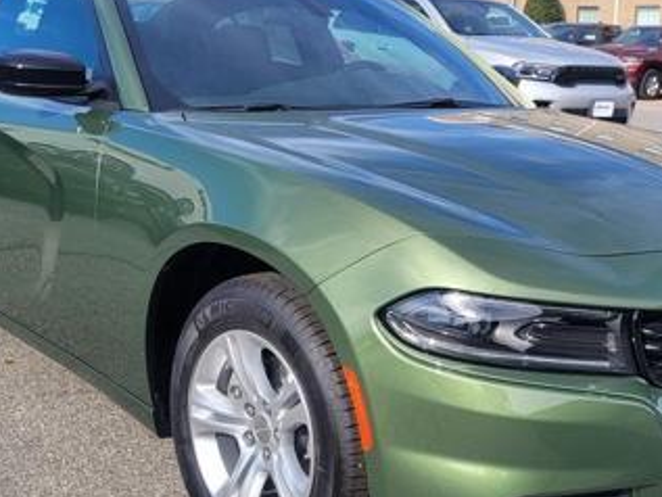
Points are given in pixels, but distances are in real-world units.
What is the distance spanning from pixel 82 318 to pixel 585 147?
5.24ft

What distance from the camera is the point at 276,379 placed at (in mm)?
2609

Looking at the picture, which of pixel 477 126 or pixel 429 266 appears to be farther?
pixel 477 126

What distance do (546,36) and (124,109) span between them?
30.8ft

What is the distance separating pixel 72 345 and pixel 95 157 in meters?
0.61

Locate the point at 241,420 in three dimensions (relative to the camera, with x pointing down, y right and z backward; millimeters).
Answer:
(440, -225, -2674)

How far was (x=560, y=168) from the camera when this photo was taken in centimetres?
277

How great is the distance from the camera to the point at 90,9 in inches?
133

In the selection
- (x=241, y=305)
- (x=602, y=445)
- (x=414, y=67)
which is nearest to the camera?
(x=602, y=445)

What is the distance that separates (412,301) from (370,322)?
10 centimetres

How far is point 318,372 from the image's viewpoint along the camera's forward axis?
2.31 metres

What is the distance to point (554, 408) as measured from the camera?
6.73ft

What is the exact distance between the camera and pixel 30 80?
3.08 metres

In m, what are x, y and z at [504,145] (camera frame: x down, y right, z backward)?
(-0.30, 0.50, -2.96)

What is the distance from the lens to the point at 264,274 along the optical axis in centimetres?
254

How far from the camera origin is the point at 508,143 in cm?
299

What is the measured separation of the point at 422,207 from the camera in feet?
7.61

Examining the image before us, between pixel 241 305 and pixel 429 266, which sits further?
pixel 241 305

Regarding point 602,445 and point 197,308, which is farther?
point 197,308

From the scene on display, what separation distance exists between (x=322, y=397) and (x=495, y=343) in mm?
426

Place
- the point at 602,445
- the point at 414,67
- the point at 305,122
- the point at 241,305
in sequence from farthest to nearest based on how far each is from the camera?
1. the point at 414,67
2. the point at 305,122
3. the point at 241,305
4. the point at 602,445

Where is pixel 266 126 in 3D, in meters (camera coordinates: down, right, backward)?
(-0.35, -0.18, -2.96)

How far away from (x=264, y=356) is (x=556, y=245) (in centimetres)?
80
